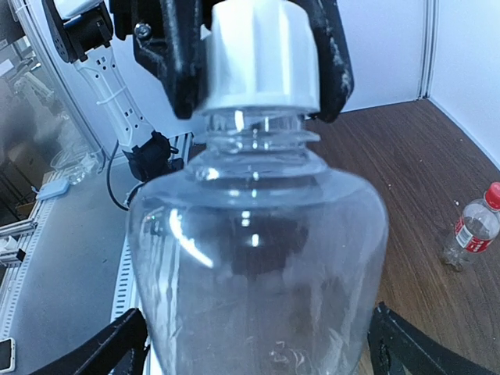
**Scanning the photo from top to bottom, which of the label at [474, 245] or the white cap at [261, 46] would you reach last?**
the label

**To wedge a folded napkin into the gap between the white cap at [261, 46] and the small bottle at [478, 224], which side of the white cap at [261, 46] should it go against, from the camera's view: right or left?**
right

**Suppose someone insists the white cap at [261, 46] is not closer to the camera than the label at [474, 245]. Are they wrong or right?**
wrong

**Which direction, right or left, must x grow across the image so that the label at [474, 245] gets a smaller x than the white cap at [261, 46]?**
left

